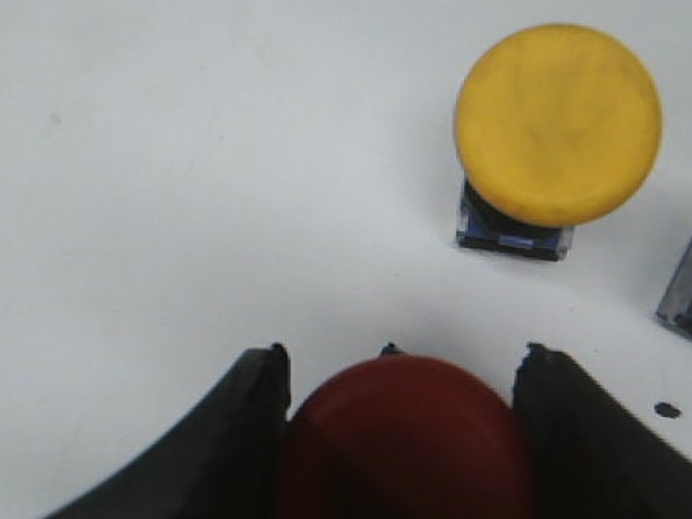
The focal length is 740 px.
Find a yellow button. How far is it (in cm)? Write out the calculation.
Location: (557, 125)
Endpoints: (455, 125), (660, 125)
Size in the image = 660 - 455 = 205 px
Real size ≈ 3.8 cm
Distance = focal length × real size / size in the image = 740 × 3.8 / 205 = 13.7 cm
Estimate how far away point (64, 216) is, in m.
0.21
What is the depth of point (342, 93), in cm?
21.7
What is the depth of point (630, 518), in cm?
8.0
